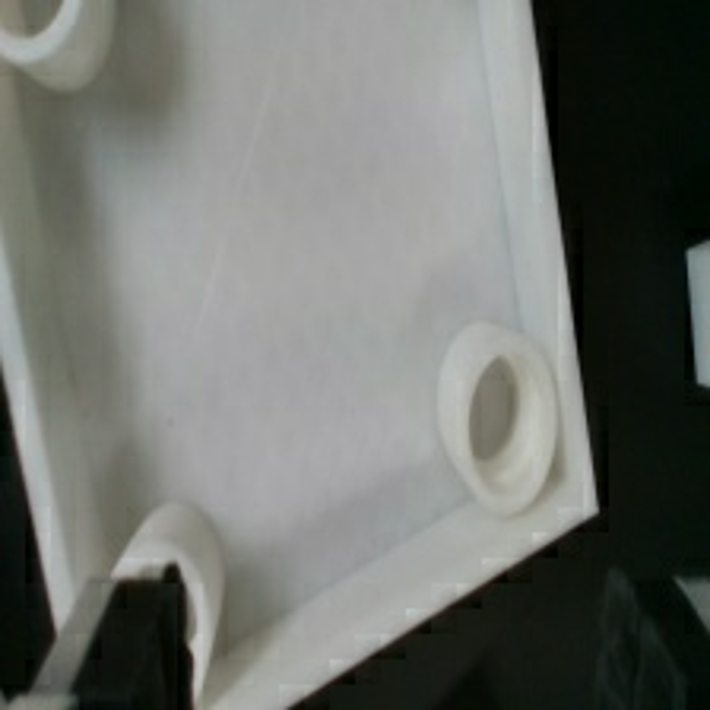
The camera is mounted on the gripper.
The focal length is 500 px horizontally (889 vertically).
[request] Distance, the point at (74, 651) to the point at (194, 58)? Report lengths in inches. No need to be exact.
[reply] 5 in
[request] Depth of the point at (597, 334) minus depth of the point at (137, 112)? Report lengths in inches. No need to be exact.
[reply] 1 in
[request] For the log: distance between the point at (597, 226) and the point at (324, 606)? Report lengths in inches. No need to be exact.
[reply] 5 in
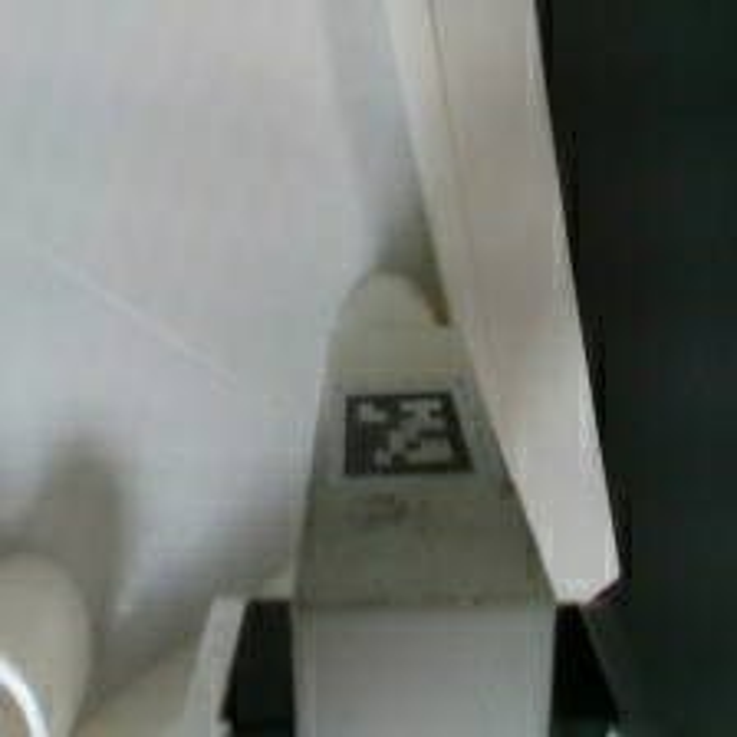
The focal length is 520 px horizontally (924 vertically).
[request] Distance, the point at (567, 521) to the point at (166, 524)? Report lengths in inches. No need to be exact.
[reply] 4 in
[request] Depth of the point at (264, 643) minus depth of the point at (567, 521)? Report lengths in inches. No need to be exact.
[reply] -2 in
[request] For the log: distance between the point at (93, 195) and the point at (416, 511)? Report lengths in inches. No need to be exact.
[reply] 4 in
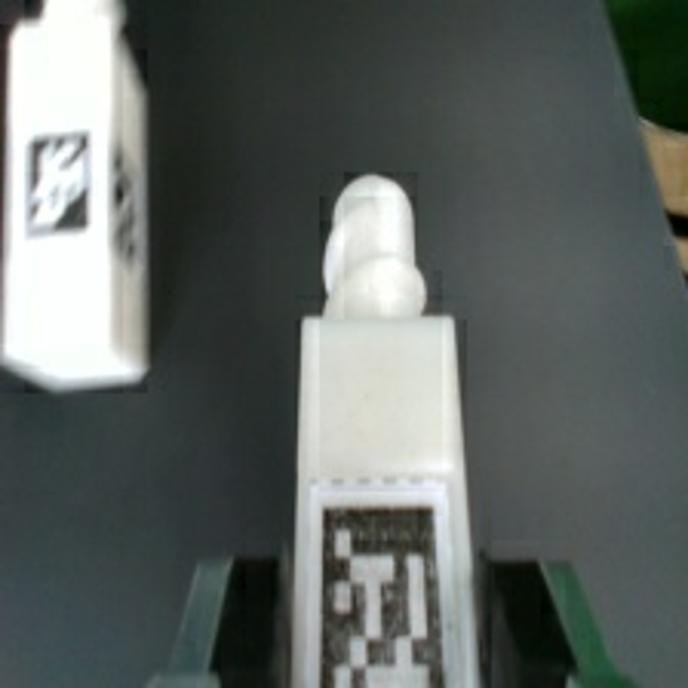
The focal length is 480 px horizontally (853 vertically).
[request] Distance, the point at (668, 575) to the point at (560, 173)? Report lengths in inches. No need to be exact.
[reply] 4 in
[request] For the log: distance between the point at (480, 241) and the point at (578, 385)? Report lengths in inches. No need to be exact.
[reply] 2 in
